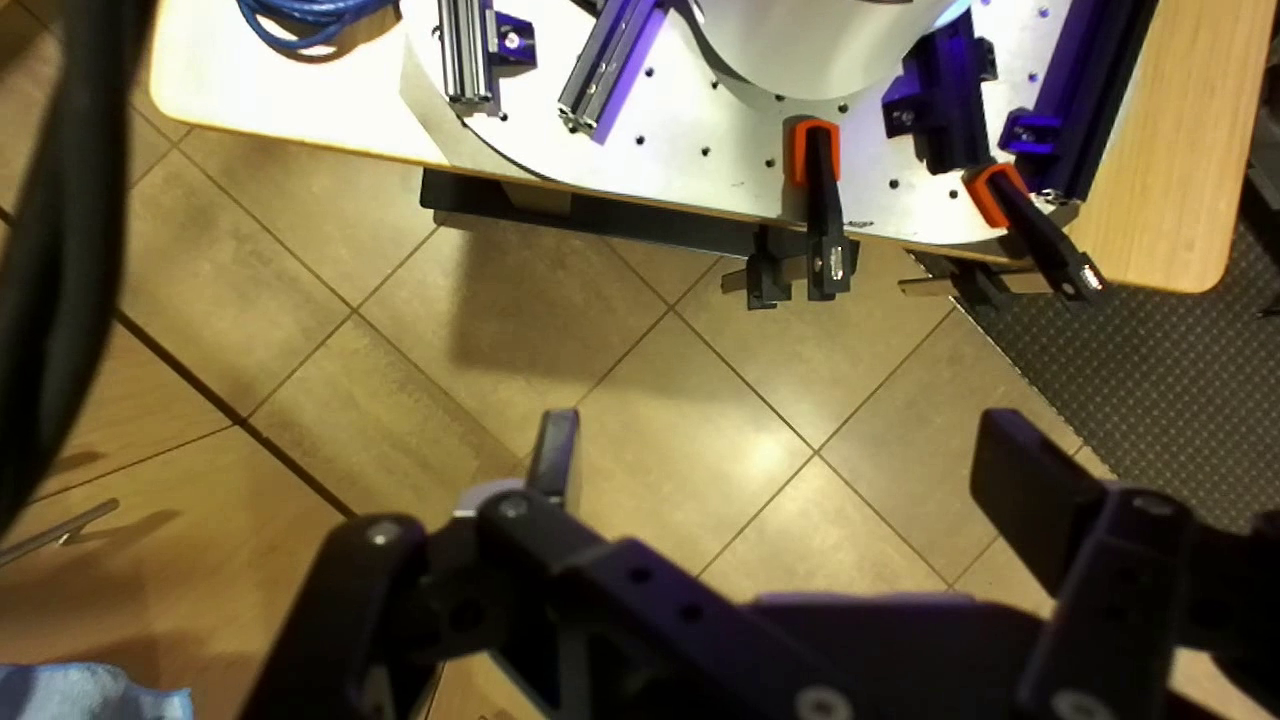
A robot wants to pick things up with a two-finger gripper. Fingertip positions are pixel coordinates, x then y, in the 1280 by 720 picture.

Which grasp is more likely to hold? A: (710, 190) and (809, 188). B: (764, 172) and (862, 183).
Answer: B

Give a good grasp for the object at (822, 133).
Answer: [[787, 209], [848, 209]]

